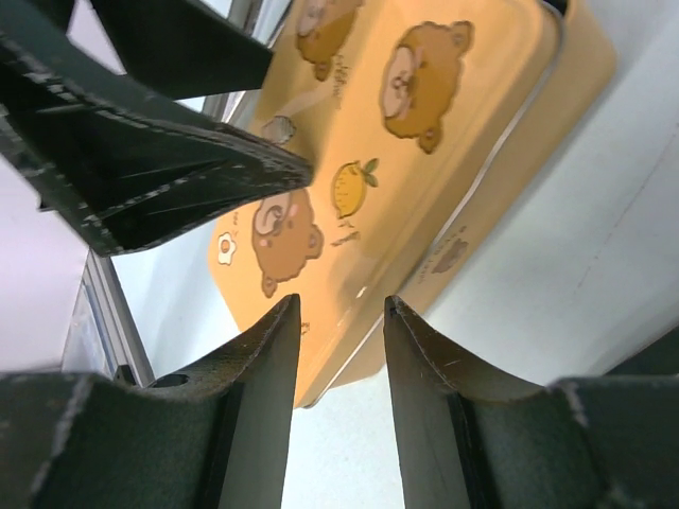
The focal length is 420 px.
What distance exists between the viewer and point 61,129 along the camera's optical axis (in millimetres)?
127

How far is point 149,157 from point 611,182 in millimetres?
166

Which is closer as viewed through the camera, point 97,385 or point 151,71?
point 97,385

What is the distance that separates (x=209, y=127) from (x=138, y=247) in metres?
0.06

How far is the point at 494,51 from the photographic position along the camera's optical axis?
12.4cm

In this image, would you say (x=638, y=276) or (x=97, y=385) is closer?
(x=97, y=385)

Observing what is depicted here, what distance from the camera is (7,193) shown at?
0.49 metres

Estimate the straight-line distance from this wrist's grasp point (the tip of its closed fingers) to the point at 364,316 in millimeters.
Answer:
19

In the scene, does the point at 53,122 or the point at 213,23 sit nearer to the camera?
the point at 53,122

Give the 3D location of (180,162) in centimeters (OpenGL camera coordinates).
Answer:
(-6.0, 3.5, -15.1)

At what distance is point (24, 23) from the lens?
0.10 metres

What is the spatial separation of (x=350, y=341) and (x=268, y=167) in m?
0.08

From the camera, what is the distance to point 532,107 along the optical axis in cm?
13.0

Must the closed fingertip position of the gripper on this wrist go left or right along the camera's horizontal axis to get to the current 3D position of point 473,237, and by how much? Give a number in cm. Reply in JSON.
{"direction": "right", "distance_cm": 5.6}

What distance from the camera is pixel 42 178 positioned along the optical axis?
12.7 centimetres

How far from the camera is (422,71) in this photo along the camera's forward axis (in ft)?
0.46

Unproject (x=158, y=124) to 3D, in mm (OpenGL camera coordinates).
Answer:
(-60, 43, -133)

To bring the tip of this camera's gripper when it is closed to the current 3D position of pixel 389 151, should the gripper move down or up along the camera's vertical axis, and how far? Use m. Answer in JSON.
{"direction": "up", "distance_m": 0.055}

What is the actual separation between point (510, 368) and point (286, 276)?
10.5 centimetres

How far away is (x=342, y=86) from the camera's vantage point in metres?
0.17

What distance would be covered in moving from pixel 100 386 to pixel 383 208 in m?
0.13

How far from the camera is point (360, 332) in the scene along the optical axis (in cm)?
17.2

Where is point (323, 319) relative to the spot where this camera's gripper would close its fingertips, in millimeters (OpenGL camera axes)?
(-8, -9, -25)

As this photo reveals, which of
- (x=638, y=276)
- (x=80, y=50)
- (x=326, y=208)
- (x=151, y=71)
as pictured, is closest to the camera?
(x=80, y=50)

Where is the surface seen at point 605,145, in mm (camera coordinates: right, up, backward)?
(95, 41, -150)

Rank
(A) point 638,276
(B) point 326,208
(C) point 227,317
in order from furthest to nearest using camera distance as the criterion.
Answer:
(C) point 227,317, (B) point 326,208, (A) point 638,276

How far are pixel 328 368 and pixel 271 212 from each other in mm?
79
